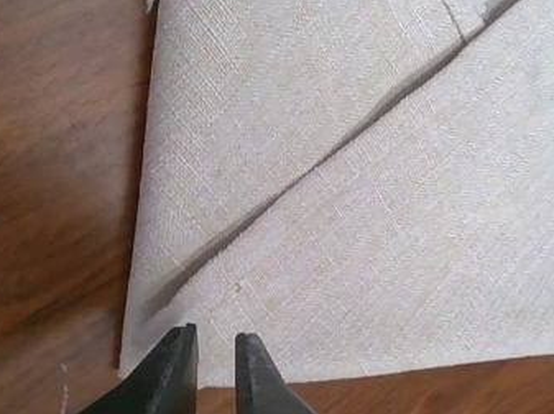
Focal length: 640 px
[request] the point at (x=490, y=124) or the point at (x=51, y=227) nearer to camera
[reply] The point at (x=51, y=227)
[request] Depth reading at the point at (x=385, y=181)?
[reply] 205 millimetres
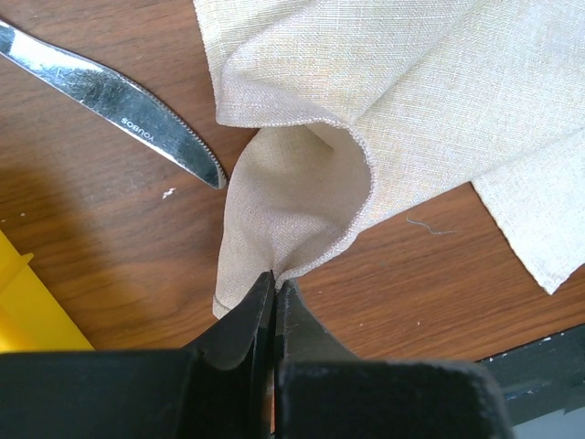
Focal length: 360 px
[request] the point at (x=112, y=268) or the point at (x=309, y=89) nearer to camera
[reply] The point at (x=309, y=89)
[request] Depth reading at the point at (x=115, y=420)?
[reply] 30 millimetres
